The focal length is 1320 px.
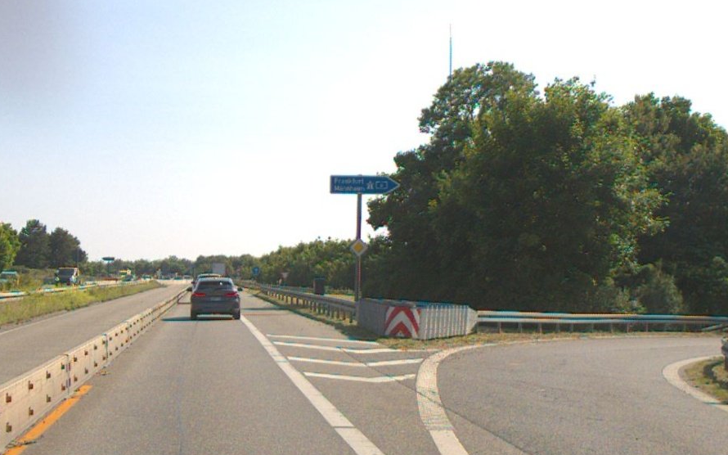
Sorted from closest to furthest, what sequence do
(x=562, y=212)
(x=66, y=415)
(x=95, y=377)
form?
(x=66, y=415) < (x=95, y=377) < (x=562, y=212)

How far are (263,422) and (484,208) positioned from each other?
147ft

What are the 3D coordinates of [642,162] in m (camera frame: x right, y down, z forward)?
(12.29, -2.73, 60.23)

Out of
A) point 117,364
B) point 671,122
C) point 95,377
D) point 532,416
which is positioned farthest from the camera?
point 671,122

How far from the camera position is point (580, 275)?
192 ft

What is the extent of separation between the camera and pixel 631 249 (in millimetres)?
63875

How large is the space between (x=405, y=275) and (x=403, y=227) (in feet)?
11.5

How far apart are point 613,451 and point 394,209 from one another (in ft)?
188

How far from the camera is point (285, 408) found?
51.7 ft

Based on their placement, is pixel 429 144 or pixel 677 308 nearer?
pixel 677 308

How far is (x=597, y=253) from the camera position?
60002mm

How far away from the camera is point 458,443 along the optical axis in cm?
1279

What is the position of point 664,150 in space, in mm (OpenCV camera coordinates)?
(16268, -3989, 73968)

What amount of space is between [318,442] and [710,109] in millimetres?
72098

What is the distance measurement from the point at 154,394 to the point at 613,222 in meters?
48.1

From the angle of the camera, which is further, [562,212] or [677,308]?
[677,308]

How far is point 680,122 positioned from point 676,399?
194ft

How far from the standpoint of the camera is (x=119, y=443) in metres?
12.3

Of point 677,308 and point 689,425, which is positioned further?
point 677,308

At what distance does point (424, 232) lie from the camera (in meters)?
68.6

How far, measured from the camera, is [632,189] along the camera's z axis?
5952 centimetres

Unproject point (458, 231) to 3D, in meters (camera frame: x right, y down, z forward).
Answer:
(4.33, 0.18, 61.63)

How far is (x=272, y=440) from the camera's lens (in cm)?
1277
